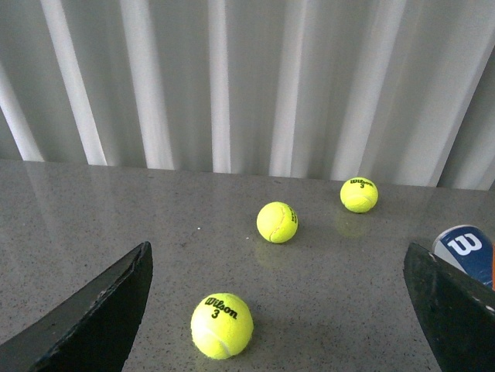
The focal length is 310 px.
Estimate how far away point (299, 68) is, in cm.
57.2
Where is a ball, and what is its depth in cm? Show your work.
Position in the image: (222, 325)
Endpoints: (191, 326), (253, 326)
Size in the image = 253 - 191 = 62 px
True size ~ 6.6 cm
Distance = focal length * true size / size in the image = 310 * 6.6 / 62 = 33.0 cm
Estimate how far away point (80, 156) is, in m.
0.737
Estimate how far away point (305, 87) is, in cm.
59.3
